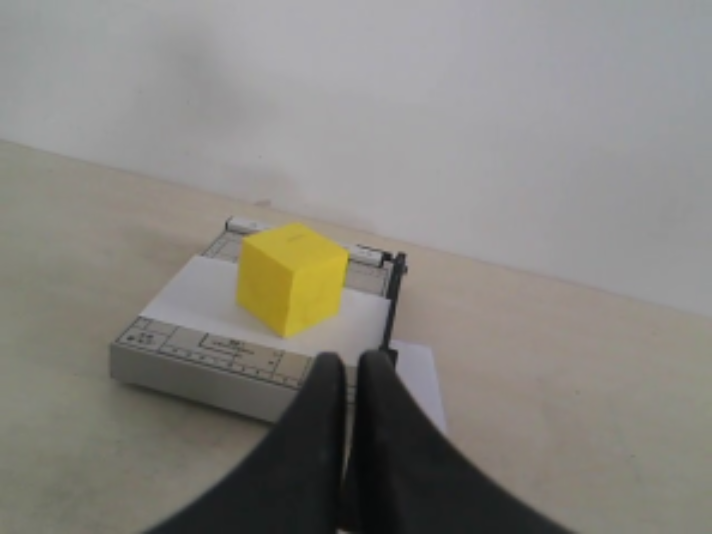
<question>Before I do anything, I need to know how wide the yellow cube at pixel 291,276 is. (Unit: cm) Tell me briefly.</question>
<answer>Just about 8.3 cm.</answer>
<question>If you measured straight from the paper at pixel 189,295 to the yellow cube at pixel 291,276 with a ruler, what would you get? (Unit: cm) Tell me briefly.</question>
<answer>Close to 10.8 cm.</answer>
